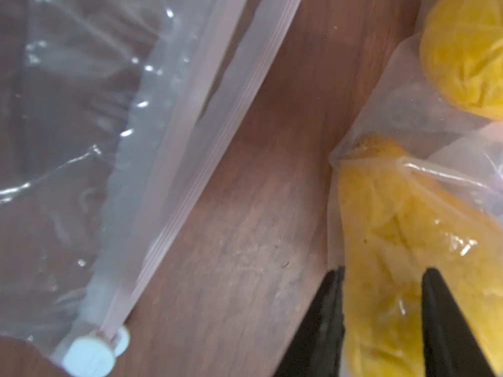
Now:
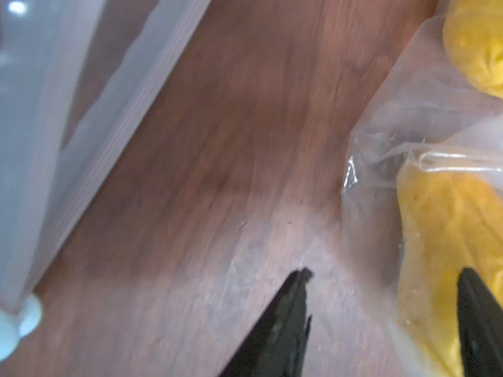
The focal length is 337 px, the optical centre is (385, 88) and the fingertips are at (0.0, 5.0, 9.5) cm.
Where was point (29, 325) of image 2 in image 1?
[120, 348]
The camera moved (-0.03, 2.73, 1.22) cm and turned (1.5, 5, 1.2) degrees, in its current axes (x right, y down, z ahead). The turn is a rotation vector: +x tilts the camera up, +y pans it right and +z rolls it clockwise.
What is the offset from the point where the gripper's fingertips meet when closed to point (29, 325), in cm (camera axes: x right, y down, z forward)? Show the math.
Same point in image 1: (120, 348)
Lens distortion: small, but non-square pixels can throw off triangulation
Depth ≈ 9.2 cm
Right of the camera ≈ -9.8 cm
Down from the camera ≈ 6.0 cm
From the fingertips = (right, down, depth) - fingertips = (-9.8, 6.0, 9.2) - (0.0, 5.0, 9.5) = (-9.8, 1.0, -0.3) cm
Between the fingers? no
